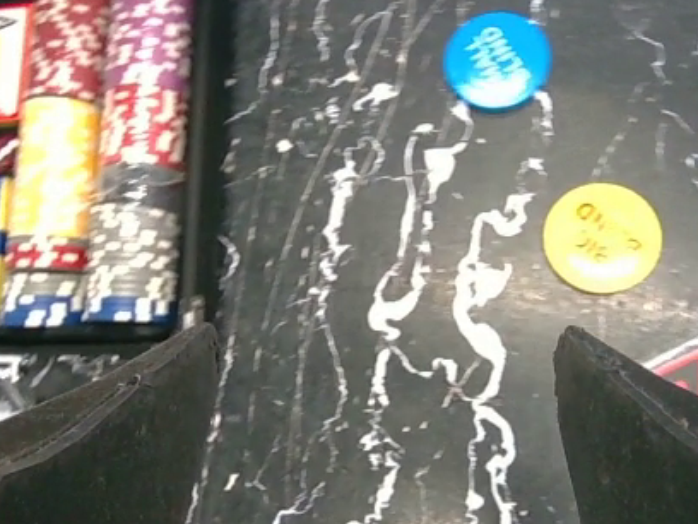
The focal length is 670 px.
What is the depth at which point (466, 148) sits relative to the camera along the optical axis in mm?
322

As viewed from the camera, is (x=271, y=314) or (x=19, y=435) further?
(x=271, y=314)

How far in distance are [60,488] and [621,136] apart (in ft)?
0.946

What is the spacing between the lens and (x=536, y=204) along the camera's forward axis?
1.014 ft

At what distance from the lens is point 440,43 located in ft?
1.094

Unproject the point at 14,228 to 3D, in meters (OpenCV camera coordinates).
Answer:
(-0.154, -0.016, 0.318)

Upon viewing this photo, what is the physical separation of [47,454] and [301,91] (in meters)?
0.288

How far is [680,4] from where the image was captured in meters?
0.308

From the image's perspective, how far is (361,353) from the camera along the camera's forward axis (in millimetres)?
317

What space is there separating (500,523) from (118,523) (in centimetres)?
22.9

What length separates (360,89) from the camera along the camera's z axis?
340 millimetres

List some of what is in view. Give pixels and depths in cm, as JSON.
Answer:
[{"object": "blue button", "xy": [498, 60], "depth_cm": 31.9}, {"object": "yellow button", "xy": [603, 238], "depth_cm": 29.4}]

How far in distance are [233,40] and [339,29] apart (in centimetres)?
5.8

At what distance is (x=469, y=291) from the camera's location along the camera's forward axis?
31.0cm

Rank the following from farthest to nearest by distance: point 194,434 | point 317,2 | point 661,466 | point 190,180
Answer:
1. point 317,2
2. point 190,180
3. point 194,434
4. point 661,466

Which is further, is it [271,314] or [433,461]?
[271,314]

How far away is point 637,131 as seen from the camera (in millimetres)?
304

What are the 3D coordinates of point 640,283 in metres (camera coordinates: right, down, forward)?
(0.130, 0.010, 0.292)
